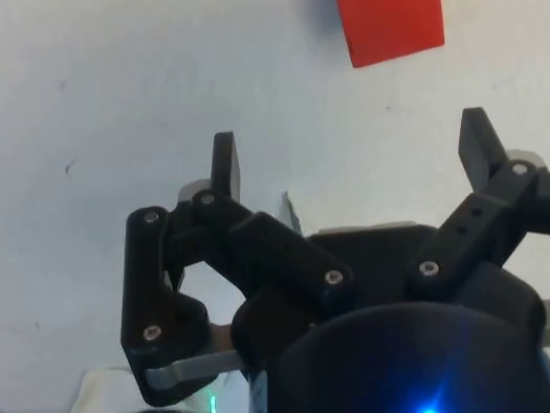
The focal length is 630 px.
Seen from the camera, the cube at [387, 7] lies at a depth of 12.4 inches.
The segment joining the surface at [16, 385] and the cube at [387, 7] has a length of 22.3 inches.
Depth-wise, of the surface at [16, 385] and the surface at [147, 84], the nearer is the surface at [147, 84].
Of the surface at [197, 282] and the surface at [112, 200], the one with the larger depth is the surface at [197, 282].
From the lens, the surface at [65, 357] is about 25.2 inches away.
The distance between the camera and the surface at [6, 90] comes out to 15.9 inches.
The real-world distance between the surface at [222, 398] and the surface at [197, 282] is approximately 6.6 inches.
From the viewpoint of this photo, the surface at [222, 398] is 25.9 inches away.
